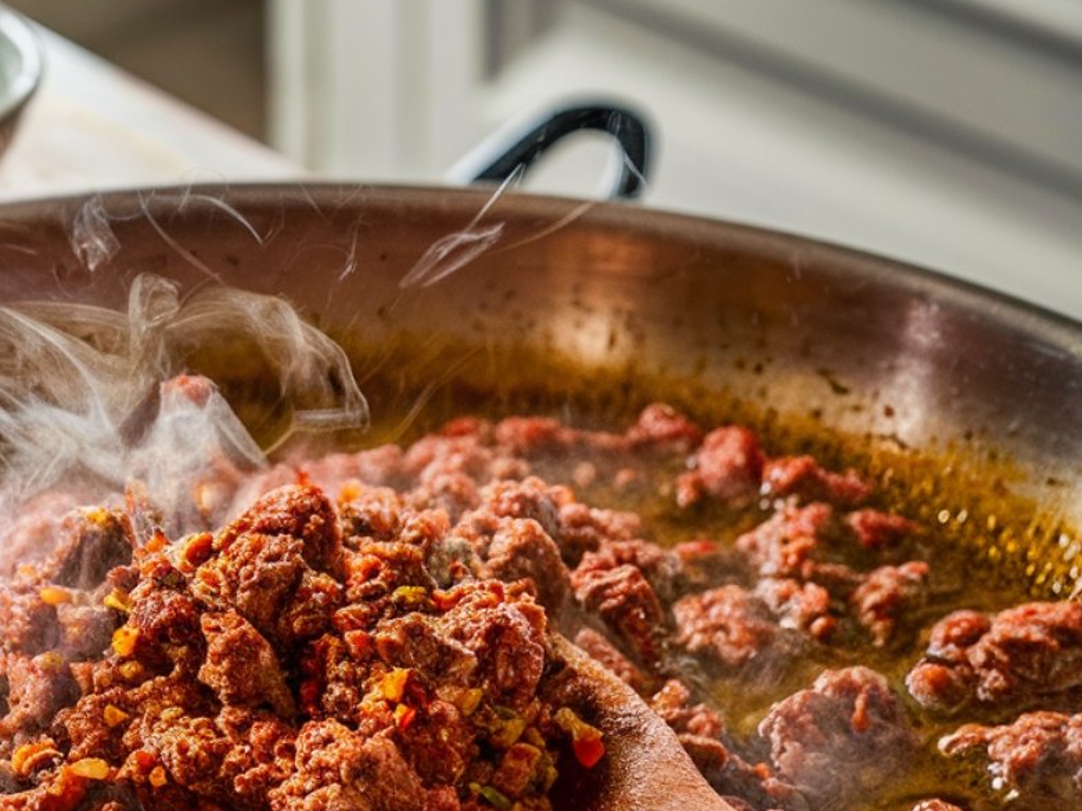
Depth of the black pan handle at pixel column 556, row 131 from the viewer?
Around 27.1 in.
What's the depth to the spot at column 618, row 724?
Around 22.9 in.
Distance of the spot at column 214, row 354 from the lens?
Around 27.3 in.
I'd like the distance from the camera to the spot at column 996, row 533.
Around 25.9 in.
